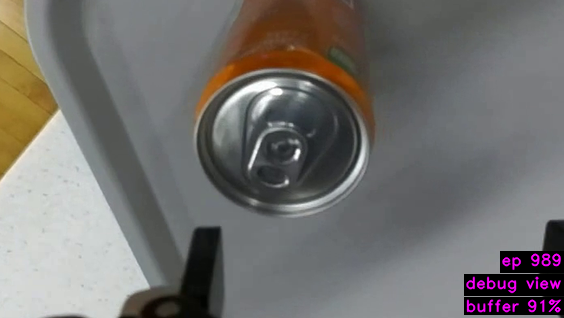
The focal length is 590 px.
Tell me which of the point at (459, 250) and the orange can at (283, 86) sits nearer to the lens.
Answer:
the orange can at (283, 86)
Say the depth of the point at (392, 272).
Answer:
35.0 cm
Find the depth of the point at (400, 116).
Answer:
29.1 cm
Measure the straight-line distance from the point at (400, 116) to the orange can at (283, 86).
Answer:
13.3 cm
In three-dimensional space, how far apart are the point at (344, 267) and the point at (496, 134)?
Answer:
11.7 cm
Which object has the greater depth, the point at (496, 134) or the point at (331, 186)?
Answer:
the point at (496, 134)
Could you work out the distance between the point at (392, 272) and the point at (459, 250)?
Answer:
4.1 cm
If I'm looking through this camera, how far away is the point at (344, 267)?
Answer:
35.0 cm
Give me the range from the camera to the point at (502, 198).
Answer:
31.4 cm
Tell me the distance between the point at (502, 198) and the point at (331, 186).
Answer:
16.2 cm
